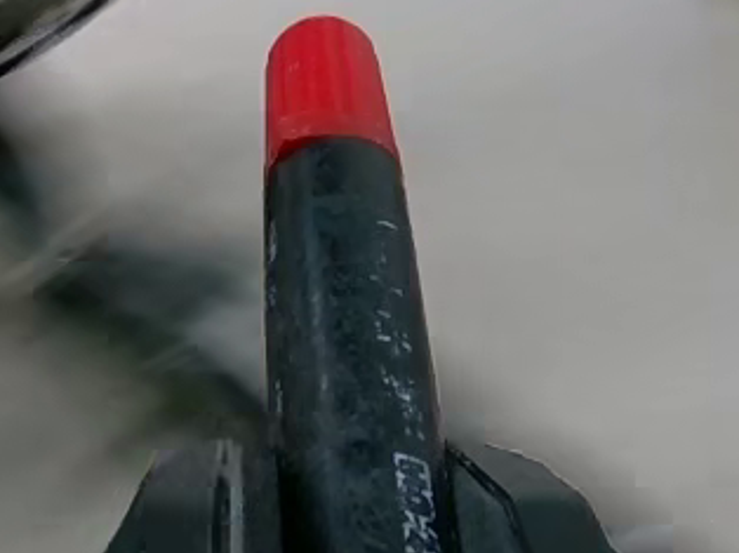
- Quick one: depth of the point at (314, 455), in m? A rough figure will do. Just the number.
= 0.08
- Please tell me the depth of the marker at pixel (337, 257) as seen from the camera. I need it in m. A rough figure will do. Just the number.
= 0.10
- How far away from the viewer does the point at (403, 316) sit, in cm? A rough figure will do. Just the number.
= 10
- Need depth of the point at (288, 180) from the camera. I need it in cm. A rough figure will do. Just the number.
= 11
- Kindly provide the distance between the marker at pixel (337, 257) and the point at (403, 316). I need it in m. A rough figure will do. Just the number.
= 0.01
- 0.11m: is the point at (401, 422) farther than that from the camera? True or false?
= false
